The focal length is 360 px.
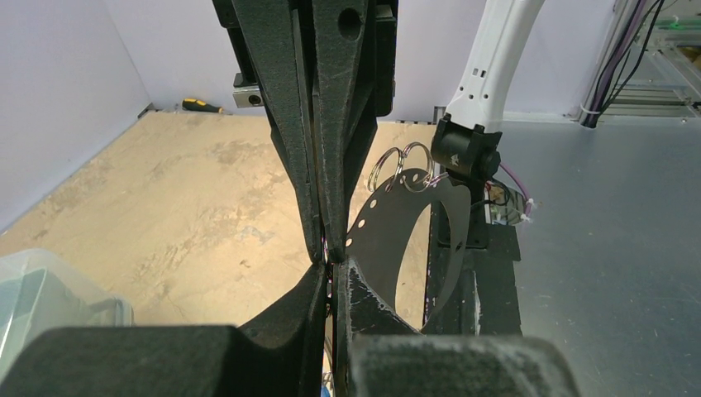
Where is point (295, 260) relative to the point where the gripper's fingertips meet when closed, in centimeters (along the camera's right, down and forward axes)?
(-7.9, 6.1, 36.3)

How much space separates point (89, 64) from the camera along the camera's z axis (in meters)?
0.75

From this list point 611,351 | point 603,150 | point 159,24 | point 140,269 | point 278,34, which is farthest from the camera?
point 159,24

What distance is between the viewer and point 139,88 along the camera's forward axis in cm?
89.3

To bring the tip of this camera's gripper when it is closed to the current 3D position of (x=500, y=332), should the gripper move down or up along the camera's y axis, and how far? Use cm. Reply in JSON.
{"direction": "down", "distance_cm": 12.9}

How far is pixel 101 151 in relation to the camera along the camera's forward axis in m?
0.77

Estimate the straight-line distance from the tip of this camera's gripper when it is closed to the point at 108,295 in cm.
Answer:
31.2

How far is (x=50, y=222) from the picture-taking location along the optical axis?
608 mm

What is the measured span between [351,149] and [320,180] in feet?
0.12

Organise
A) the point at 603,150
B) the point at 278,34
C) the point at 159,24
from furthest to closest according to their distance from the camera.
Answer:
1. the point at 159,24
2. the point at 603,150
3. the point at 278,34

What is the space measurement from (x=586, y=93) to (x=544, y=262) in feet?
1.36

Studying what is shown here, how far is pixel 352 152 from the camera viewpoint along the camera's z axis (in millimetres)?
158

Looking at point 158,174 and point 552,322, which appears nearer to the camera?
point 552,322

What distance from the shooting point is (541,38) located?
2.126 feet

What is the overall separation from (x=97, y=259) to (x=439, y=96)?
0.70 m

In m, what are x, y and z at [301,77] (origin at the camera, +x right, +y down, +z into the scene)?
(-0.019, -0.042, 0.120)

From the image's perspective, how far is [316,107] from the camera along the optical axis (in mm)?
122

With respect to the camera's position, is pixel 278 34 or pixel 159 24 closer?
pixel 278 34

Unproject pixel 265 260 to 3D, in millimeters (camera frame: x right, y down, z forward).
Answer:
(-131, 86, 514)

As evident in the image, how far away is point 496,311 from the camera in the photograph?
1.419 ft

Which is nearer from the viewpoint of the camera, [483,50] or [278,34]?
[278,34]

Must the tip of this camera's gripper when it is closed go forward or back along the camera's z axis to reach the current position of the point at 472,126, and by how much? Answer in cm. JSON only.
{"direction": "forward", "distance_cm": 30.5}

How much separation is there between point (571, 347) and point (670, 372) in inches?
3.68

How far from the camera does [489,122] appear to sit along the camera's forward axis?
0.44m

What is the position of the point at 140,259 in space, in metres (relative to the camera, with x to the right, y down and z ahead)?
(-0.326, 0.087, 0.533)

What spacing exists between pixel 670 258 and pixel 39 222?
3.228 feet
